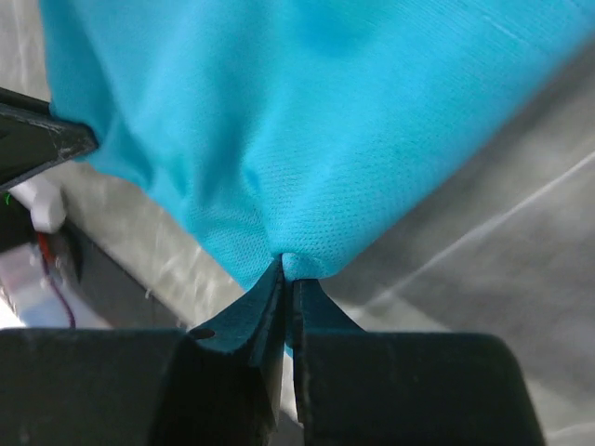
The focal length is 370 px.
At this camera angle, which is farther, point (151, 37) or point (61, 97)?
point (61, 97)

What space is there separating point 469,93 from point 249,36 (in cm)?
7.7

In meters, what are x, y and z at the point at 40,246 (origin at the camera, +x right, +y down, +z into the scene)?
(-0.298, 0.029, 0.408)

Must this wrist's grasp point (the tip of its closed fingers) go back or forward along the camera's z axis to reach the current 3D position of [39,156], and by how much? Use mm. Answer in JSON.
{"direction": "forward", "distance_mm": 34}

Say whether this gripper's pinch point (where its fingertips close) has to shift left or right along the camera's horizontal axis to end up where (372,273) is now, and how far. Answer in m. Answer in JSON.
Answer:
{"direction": "right", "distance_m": 0.033}

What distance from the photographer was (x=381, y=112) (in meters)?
0.106

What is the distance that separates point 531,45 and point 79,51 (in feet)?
0.607

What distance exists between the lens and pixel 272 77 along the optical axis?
12.9 cm

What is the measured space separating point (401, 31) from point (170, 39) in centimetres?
9.3

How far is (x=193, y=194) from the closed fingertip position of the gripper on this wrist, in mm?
54

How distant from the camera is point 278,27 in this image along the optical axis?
120mm

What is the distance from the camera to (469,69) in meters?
0.092

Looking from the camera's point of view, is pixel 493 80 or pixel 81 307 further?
pixel 81 307

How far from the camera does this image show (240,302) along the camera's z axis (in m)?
0.097

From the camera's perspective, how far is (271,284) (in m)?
0.111

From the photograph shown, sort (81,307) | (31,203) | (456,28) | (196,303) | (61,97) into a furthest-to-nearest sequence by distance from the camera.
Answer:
(81,307), (31,203), (196,303), (61,97), (456,28)

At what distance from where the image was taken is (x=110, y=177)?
0.851ft

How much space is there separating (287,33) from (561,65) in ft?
0.259

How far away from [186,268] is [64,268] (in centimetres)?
24.5

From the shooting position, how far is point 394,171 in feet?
0.353

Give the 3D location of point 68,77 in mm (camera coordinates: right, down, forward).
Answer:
(-114, -69, 175)

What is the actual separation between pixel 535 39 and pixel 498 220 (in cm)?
5.1

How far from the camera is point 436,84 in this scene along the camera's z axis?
0.317 feet

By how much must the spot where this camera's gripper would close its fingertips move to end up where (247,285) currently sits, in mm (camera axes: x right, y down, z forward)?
(-21, 11, 20)

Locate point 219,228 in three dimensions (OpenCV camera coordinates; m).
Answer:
(-0.039, 0.003, 0.167)

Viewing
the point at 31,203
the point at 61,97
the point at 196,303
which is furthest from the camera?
the point at 31,203

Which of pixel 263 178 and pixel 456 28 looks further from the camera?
pixel 263 178
